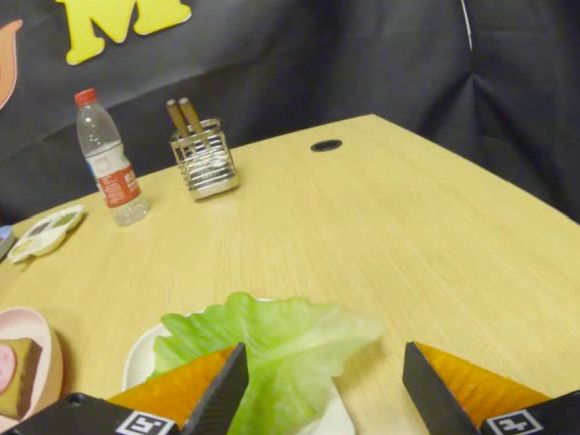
range to the pale green lettuce leaf @ (275, 355): 18.1 cm
the spot at (242, 204) z-depth: 44.1 cm
depth at the spot at (355, 262): 27.7 cm
farther from viewpoint the spot at (249, 197) vs the spot at (472, 239): The spot at (249, 197)
